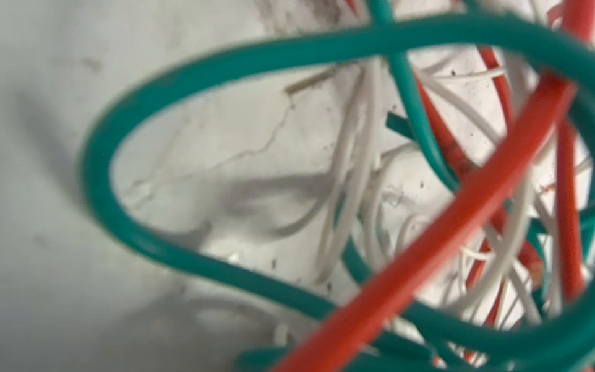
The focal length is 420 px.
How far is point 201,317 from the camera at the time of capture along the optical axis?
0.229 ft

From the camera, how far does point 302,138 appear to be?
7.4 centimetres

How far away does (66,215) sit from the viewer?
5.6 cm

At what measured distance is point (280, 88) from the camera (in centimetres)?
6.9

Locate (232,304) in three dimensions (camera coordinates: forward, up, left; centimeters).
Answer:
(7.3, -1.7, 0.9)

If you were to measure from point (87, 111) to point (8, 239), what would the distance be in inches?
0.57

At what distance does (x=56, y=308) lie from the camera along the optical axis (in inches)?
2.26

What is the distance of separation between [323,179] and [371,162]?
0.40 inches

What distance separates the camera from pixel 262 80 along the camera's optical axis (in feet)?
0.219

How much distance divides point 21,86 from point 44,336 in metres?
0.027

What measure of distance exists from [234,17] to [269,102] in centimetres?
1.3

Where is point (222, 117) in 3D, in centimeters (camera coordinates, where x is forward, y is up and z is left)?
(6.4, 1.0, 1.0)

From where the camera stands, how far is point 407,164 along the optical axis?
0.309 ft

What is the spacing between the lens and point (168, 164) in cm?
6.1

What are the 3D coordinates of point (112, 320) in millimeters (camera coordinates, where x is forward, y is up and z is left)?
(62, -16, 22)

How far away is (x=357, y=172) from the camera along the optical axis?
0.079 metres

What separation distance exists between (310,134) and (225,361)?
37 mm

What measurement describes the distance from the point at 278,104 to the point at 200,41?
0.015 m
